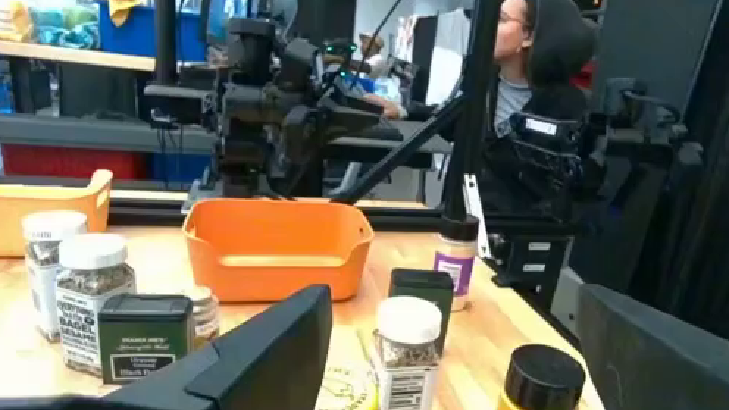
Prompt: From the camera, how far is the white cap @ (409, 315)?
(A) 32 cm
(B) 65 cm
Response: A

Prompt: left or right of the gripper, the small jar @ (99, 277)?
(A) left
(B) right
Response: A

Prompt: Work out how much the end effector should move sideways and vertically to point at the white cap @ (409, 315).
(A) left: 1 cm, then down: 11 cm
(B) left: 1 cm, then up: 11 cm
Response: A

